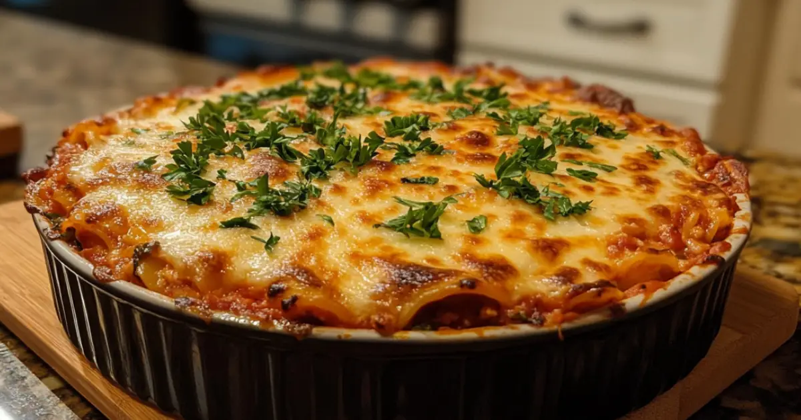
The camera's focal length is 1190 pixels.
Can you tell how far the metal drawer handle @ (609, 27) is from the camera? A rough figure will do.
1.4 m
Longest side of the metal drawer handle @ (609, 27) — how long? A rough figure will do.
0.1 m
